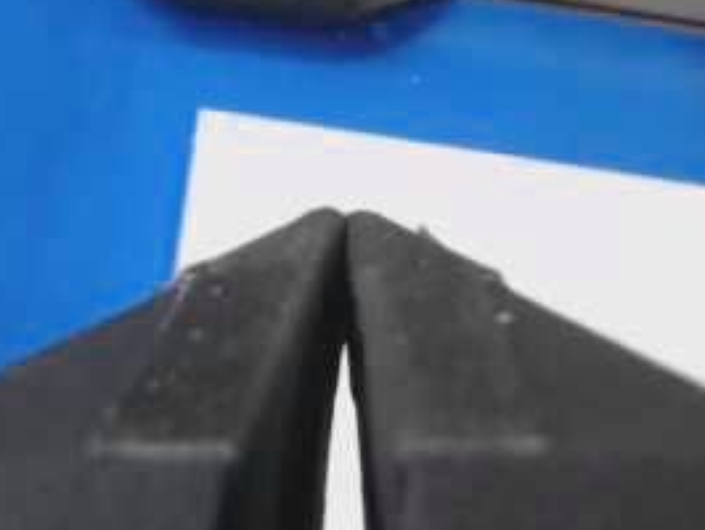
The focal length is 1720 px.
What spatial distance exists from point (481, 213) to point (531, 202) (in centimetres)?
1.8

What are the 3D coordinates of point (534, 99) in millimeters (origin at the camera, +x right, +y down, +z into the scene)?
(60, -55, 572)

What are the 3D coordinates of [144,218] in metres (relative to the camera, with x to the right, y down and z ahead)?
(-0.057, -0.013, 0.473)

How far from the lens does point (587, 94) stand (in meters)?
0.580

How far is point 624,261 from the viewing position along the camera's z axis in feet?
1.633

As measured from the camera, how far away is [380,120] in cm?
54.4

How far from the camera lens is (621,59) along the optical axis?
0.604m

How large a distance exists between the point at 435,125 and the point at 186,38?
0.086 m

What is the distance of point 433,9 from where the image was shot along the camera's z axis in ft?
2.004

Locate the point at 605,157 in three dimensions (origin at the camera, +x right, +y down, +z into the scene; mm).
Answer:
(81, -34, 550)

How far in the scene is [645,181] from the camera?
53.5 cm

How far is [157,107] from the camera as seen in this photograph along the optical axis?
0.521 meters

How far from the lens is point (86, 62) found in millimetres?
536

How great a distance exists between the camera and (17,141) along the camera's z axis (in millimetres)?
495
